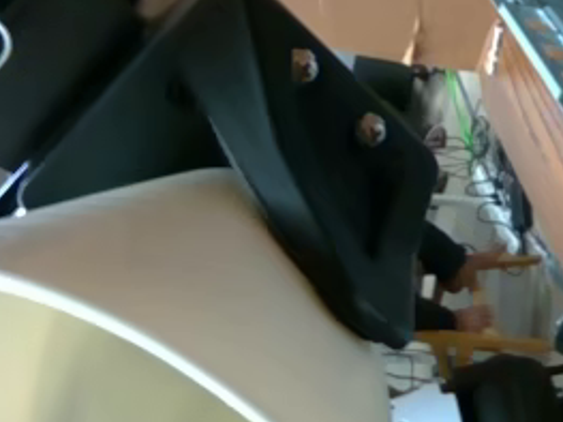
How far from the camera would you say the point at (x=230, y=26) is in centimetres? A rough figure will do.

13

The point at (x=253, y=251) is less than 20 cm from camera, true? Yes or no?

yes

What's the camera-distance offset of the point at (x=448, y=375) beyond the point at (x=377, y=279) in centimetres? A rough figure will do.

32

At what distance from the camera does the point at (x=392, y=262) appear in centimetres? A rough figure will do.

12

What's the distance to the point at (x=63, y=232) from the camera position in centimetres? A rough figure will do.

8

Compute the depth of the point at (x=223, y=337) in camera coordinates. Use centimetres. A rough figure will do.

8

